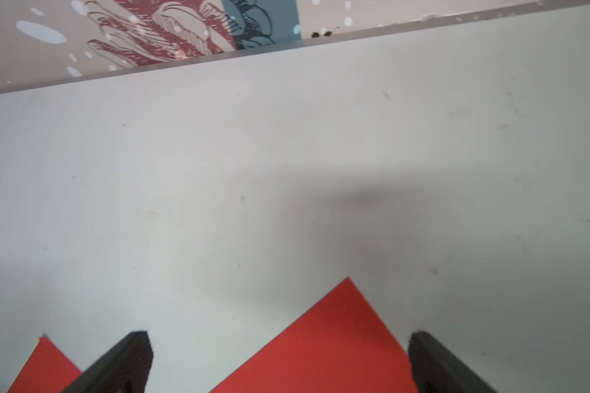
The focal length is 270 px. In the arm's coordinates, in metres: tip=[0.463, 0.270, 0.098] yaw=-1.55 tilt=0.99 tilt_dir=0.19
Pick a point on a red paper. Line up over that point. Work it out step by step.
Red paper: pixel (327, 379)
Spot straight below the gripper: (311, 347)
Offset right in the picture ≈ 0.009 m
Offset up in the picture ≈ -0.015 m
Picture right, in the arm's axes = (cos(yaw), sin(yaw)) = (cos(-1.55), sin(-1.55)) = (0.021, -1.000)
Picture up, in the arm's axes = (-sin(yaw), cos(yaw)) = (1.000, 0.021)
Move = offset right × picture right + offset up × picture up = 0.009 × (0.021, -1.000) + (-0.015) × (1.000, 0.021) = (-0.015, -0.009) m
New position = tip + move = (0.463, 0.270) + (-0.015, -0.009) = (0.448, 0.261) m
Length of the move = √((-0.015)² + (-0.009)²) = 0.017 m
Lined up already (within 0.02 m)? 0.017 < 0.02, so yes
